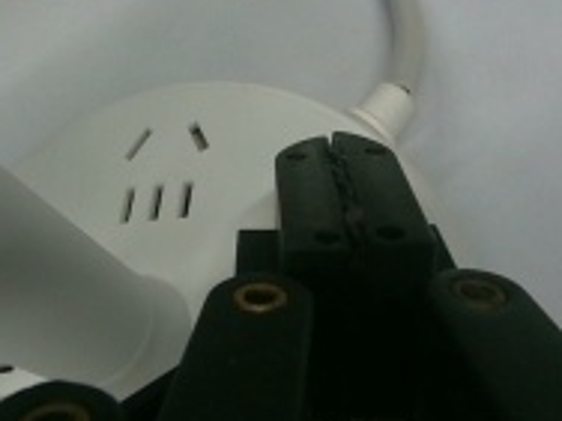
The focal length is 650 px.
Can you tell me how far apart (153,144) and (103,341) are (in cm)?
4.9

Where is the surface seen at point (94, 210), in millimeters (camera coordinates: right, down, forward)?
(-38, 0, 132)

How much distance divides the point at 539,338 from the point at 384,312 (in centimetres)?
2.0

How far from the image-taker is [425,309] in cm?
7.6

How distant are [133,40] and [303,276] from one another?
14.3cm

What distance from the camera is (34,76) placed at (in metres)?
0.21

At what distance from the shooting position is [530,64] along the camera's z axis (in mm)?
150

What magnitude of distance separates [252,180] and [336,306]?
4.8 cm

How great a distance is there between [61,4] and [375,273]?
0.18 meters

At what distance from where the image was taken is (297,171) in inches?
3.76

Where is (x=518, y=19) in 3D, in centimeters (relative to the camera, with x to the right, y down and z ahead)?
(5.8, -4.7, 15.7)

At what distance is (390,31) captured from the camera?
6.60 inches

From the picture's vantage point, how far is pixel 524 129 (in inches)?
5.65

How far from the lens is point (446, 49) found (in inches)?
6.28

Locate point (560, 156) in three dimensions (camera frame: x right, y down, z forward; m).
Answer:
(0.059, -0.012, 0.138)

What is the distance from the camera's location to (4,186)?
79 millimetres

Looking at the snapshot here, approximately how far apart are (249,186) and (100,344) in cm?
4.0

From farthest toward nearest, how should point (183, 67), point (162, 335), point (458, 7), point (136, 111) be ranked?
point (183, 67) → point (458, 7) → point (136, 111) → point (162, 335)

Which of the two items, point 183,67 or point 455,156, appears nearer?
point 455,156

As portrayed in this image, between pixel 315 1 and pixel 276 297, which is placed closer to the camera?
pixel 276 297

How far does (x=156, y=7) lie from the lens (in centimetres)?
20.3

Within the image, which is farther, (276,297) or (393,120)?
(393,120)

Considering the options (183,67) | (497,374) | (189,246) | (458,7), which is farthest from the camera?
(183,67)
